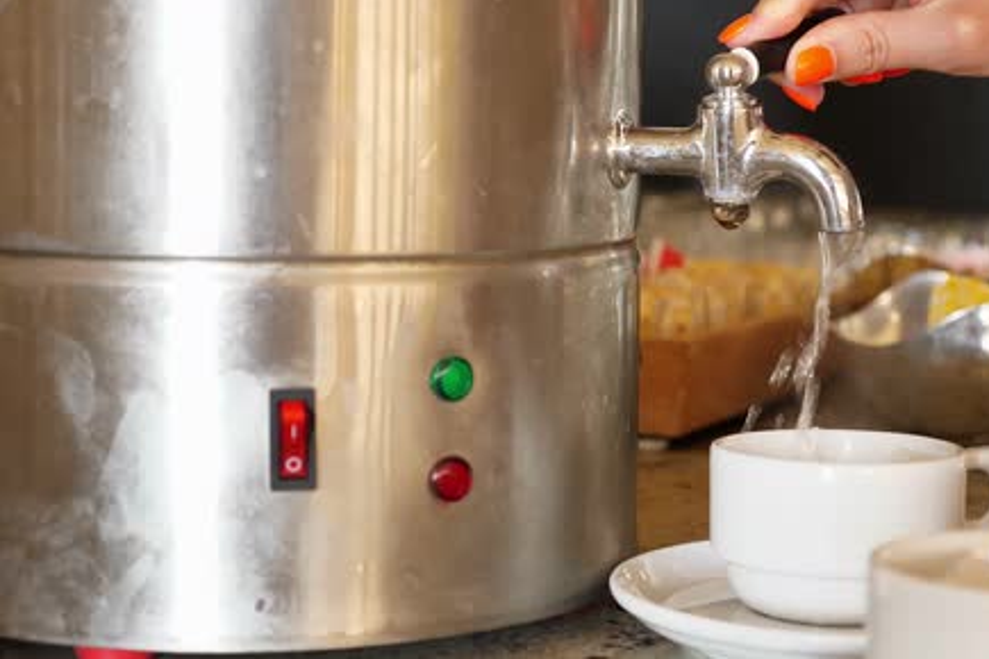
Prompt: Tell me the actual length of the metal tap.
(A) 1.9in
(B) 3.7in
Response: (B)

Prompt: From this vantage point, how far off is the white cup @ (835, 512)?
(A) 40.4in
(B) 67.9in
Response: (A)

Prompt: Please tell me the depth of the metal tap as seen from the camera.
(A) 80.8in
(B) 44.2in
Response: (B)

